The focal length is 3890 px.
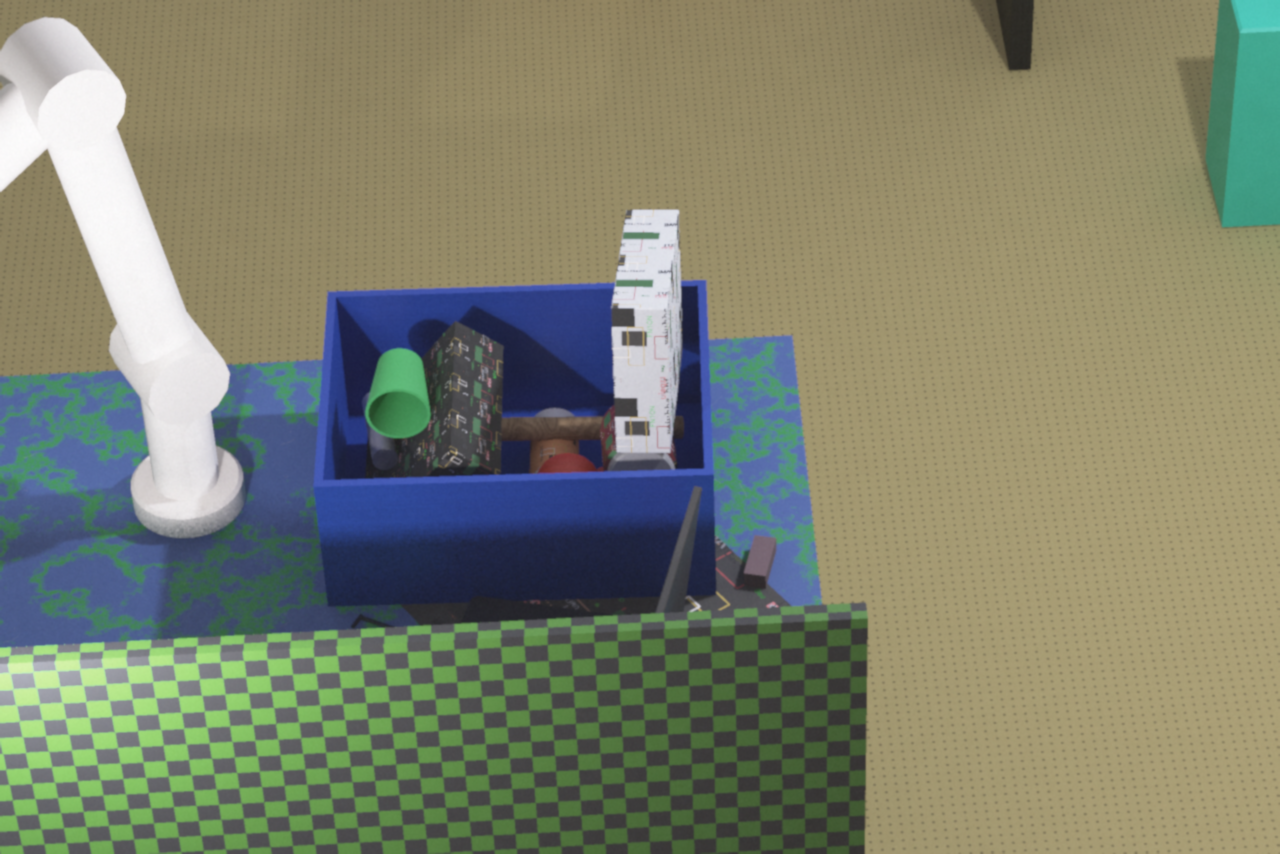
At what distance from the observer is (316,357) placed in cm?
527.8

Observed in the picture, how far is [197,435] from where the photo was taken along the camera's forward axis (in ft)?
13.207

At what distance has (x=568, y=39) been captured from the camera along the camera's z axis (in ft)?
18.993

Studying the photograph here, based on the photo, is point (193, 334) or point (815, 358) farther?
point (815, 358)

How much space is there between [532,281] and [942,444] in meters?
0.649

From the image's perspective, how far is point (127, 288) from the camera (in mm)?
3863

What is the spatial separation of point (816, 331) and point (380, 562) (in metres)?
1.444

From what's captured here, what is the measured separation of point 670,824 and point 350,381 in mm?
773

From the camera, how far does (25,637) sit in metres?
3.984

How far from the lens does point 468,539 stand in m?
3.940

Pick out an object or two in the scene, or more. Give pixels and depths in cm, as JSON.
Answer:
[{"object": "block", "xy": [760, 561], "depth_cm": 400.6}, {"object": "box", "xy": [647, 331], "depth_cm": 384.9}]

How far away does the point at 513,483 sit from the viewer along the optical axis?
3.888m

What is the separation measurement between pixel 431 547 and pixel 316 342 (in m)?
1.394

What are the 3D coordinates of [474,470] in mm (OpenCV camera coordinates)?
(-167, 44, 3935)

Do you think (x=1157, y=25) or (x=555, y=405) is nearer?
(x=555, y=405)

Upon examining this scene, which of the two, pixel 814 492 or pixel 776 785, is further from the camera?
pixel 814 492

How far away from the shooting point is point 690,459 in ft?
13.600

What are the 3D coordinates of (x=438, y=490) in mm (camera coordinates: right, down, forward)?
(-202, 64, 3893)
